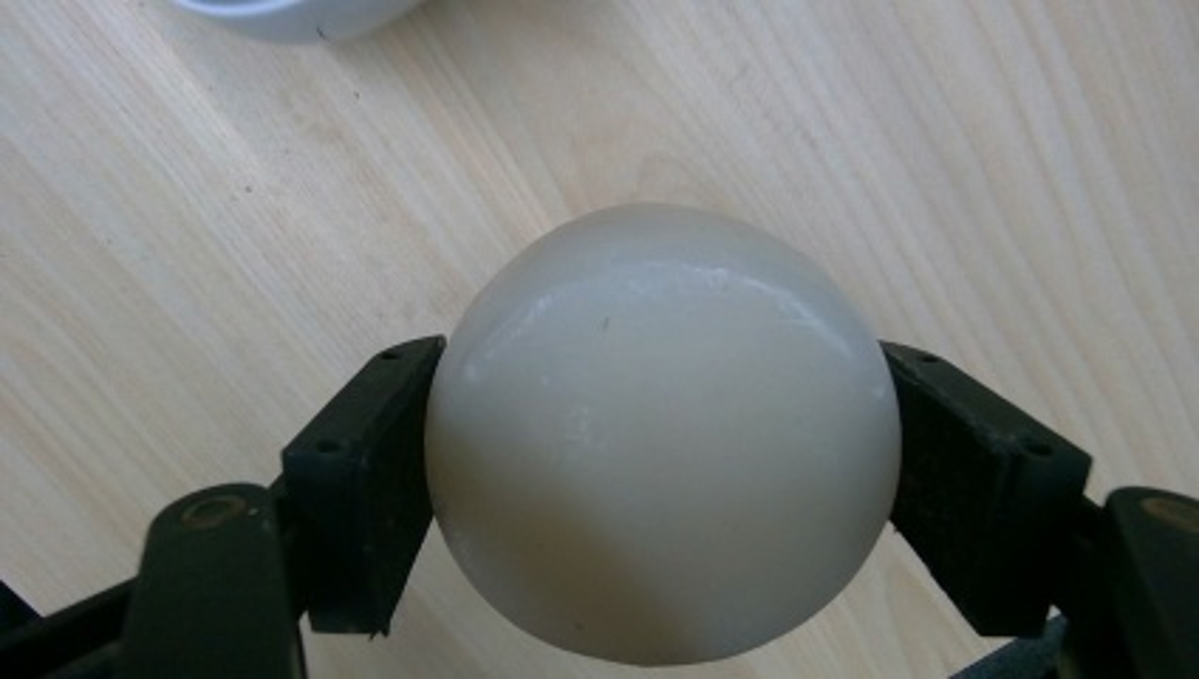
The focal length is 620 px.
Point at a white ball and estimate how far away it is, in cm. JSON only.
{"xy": [663, 431], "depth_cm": 7.5}
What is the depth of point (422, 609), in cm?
22.0
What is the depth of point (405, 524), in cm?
7.9
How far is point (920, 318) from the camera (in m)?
0.20
